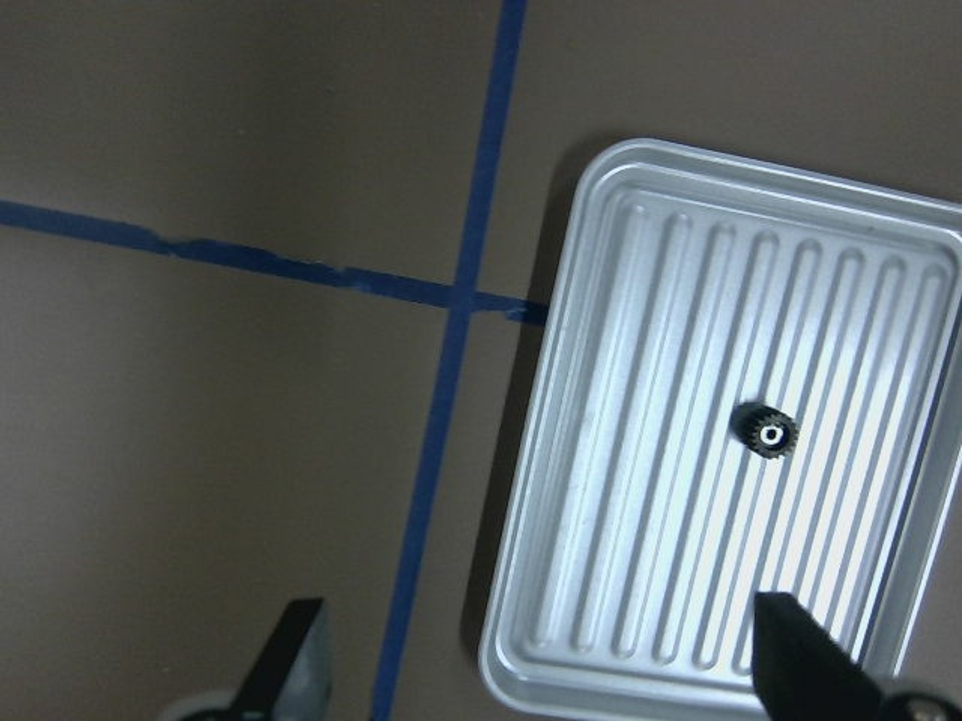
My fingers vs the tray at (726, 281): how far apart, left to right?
9.5 cm right.
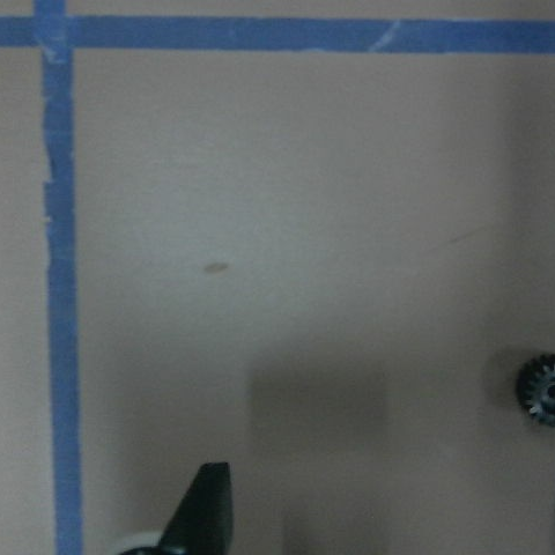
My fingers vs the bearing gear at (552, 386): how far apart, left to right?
5.5 cm right.
